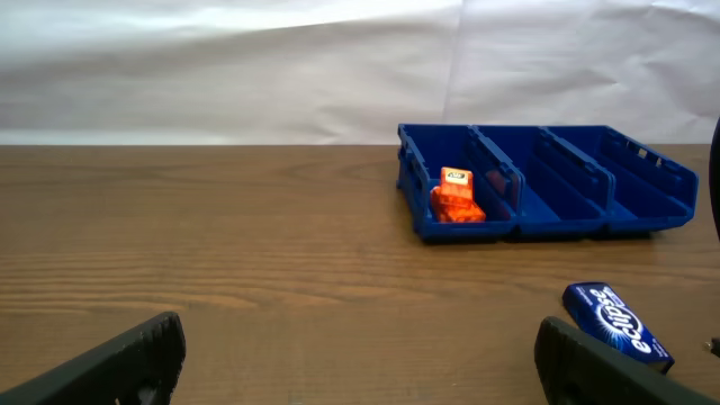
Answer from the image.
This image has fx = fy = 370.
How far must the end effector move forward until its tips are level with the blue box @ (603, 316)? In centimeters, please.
About 15.8 cm
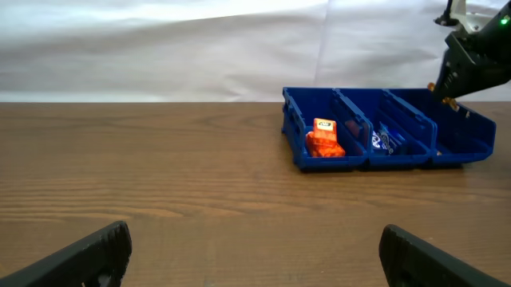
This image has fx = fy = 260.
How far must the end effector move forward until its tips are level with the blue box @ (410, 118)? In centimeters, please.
About 33.2 cm
